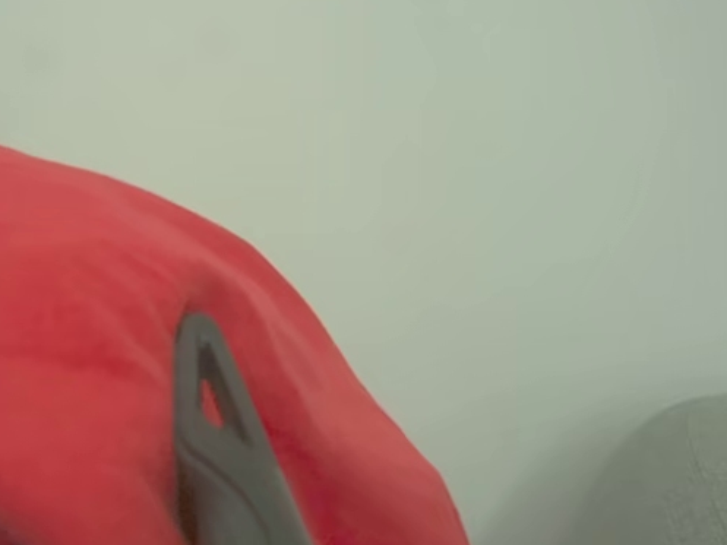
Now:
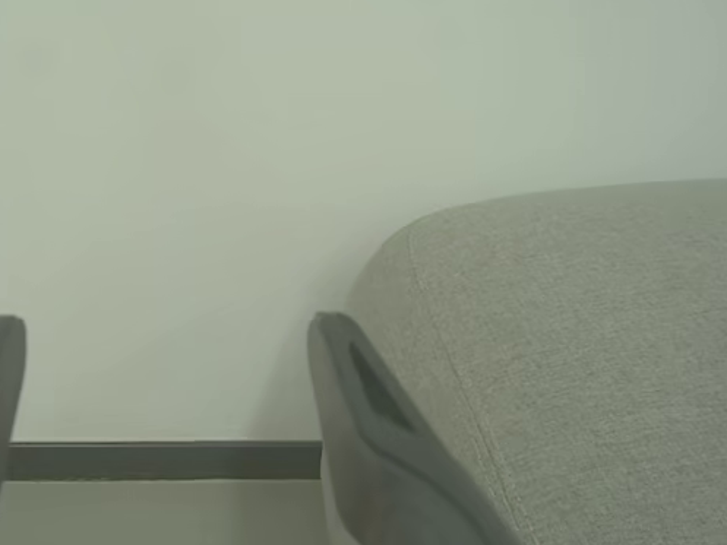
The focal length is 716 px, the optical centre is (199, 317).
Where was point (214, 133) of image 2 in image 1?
[488, 283]
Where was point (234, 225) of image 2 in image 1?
[490, 370]
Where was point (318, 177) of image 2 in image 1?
[586, 339]
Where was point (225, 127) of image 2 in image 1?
[501, 280]
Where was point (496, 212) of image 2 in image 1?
out of view
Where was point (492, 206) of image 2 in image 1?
out of view
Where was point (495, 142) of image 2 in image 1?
out of view
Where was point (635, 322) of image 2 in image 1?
out of view
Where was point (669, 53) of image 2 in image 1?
out of view
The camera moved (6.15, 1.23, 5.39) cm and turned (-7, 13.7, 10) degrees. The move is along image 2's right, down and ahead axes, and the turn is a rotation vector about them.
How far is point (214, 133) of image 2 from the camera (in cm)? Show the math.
Match in image 1: (488, 283)
Lens distortion: small
Corrected for the turn = (488, 283) rotated by (7, -13.7, -10) degrees = (290, 166)
Shift in x = 290 - 214 = 76 px
Pixels from centre = 290 - 199 = 91 px
Depth = (focal length * move right - pixels from centre * move ahead) / shift = (716 * 6.15 - 91 * 5.39) / 76 = (4403.4 - 490.49) / 76 = 3912.91 / 76 = 51.5 cm
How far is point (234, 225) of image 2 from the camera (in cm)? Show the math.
Match in image 1: (490, 370)
Lens distortion: small
Corrected for the turn = (490, 370) rotated by (7, -13.7, -10) degrees = (303, 248)
Shift in x = 303 - 234 = 69 px
Pixels from centre = 303 - 199 = 104 px
Depth = (focal length * move right - pixels from centre * move ahead) / shift = (716 * 6.15 - 104 * 5.39) / 69 = (4403.4 - 560.56) / 69 = 3842.84 / 69 = 55.7 cm
